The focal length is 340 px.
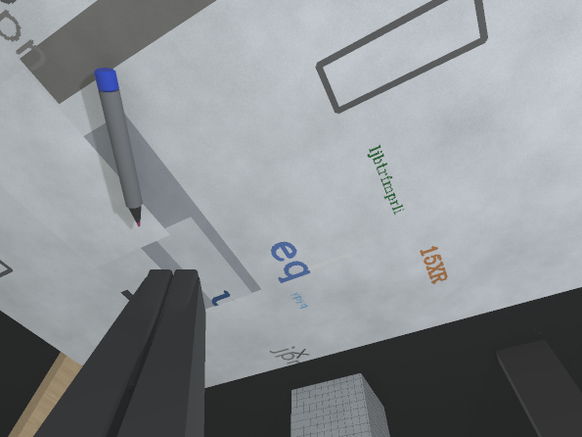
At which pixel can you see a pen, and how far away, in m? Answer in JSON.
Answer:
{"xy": [119, 138], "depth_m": 0.196}

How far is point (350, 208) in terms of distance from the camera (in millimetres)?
234

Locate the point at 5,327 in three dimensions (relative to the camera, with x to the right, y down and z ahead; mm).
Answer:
(-1442, 551, 1688)

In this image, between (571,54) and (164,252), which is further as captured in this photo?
(164,252)

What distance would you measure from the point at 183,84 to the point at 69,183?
0.107m

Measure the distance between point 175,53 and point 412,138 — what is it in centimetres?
14.0

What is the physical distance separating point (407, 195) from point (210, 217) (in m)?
0.134

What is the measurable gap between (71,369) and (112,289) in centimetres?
176.9

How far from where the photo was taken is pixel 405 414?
2.136m

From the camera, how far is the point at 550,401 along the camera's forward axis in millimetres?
1489

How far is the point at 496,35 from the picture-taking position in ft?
0.574

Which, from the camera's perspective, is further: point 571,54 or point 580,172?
point 580,172

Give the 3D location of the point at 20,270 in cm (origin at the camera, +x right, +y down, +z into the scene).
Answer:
(-21.8, 4.2, 27.1)

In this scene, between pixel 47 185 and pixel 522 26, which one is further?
pixel 47 185

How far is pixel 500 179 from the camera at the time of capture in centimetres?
22.1

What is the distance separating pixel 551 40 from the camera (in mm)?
176

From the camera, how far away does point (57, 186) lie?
226 mm

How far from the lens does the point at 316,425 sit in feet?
5.779
